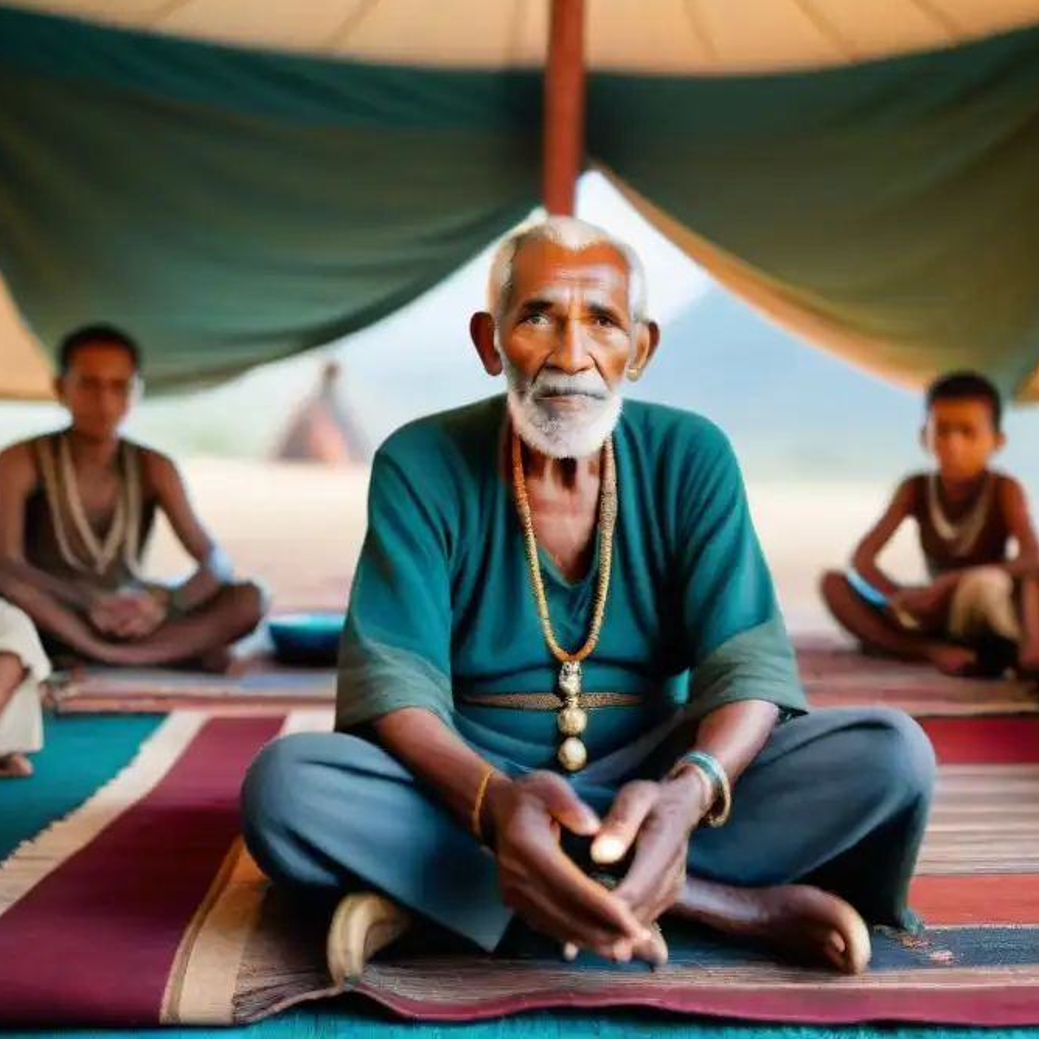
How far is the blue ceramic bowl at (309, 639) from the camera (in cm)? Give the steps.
Endpoints: (267, 635), (341, 635)
Actual size ≈ 23.8 cm
Size in the image = 341 − 267 = 74 px
Focal length ≈ 1450 px
Depth = focal length × actual size / size in the image = 1450 × 23.8 / 74 = 466.4 cm
